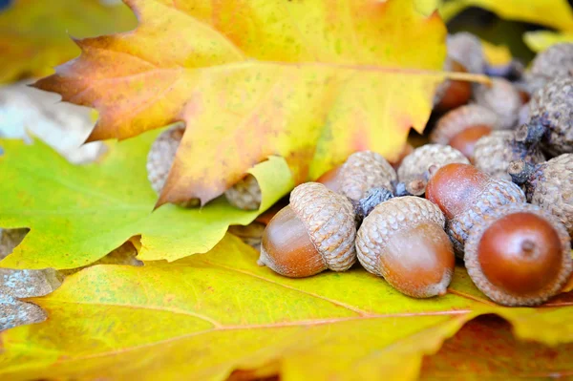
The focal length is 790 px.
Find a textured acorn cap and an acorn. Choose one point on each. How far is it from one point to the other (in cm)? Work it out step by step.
Textured acorn cap: at (492, 287), depth ≈ 12.0 cm
Acorn: at (519, 255), depth ≈ 11.5 cm
Difference in the image plane ≈ 0.6 cm
Depth difference = 12.0 − 11.5 = 0.5 cm
Distance = √(difference in the image plane² + depth difference²) = √(0.6² + 0.5²) = 0.8 cm
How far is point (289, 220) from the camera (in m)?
0.137
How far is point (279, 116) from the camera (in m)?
0.153
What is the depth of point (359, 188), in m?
0.145
